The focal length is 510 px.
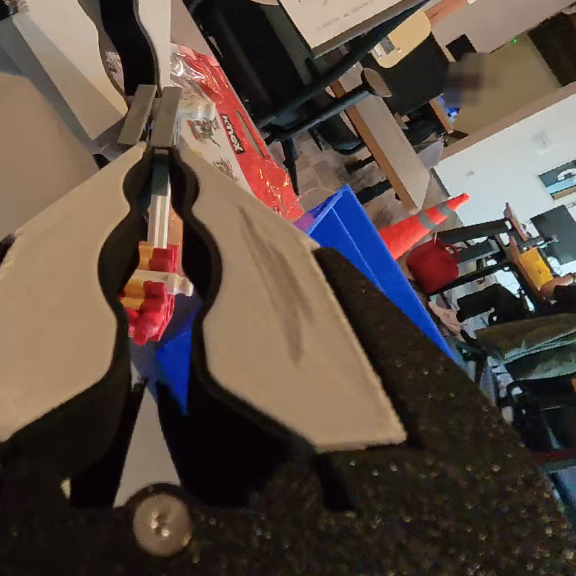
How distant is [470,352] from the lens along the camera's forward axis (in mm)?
4256

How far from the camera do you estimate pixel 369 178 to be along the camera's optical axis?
4564mm

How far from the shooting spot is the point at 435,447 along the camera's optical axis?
2.89 inches

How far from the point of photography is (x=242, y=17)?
1.429 meters

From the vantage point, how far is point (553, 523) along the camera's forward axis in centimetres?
7.0

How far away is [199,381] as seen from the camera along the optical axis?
0.074m

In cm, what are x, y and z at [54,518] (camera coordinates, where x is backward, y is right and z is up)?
(-5.2, -2.4, -2.3)

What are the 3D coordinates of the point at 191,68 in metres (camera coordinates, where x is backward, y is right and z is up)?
(-0.570, -0.117, 0.267)

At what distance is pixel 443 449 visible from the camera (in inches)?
2.89

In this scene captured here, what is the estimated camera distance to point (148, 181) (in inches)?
4.60

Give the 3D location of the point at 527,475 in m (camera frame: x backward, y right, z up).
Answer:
(-0.073, 0.026, -0.021)

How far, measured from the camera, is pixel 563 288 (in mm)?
4109
